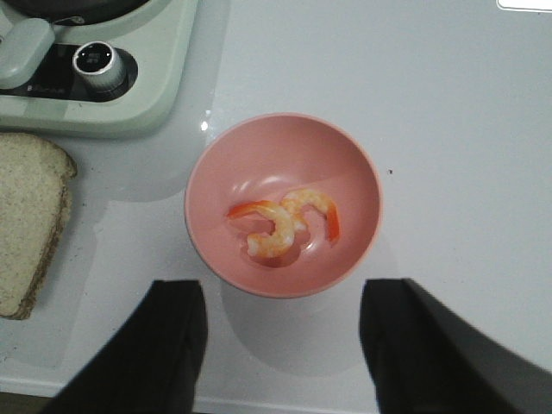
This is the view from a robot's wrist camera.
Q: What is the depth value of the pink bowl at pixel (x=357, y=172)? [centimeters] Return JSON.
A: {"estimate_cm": 31.6}
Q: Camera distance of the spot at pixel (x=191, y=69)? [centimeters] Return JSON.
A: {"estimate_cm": 40.7}
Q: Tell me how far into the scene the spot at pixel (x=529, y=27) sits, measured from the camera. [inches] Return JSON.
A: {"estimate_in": 16.2}
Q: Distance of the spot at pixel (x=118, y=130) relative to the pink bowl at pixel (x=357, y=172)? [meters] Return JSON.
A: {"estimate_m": 0.187}
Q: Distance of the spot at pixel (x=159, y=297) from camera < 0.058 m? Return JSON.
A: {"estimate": false}
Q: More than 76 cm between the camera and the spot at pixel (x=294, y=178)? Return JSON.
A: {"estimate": false}
